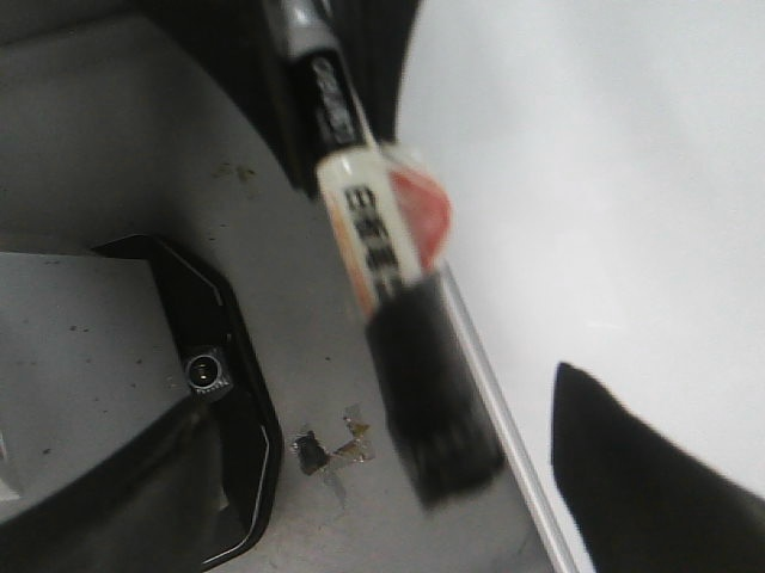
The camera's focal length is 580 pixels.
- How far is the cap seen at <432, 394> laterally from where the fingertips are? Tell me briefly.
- It comes to 0.3 inches right.
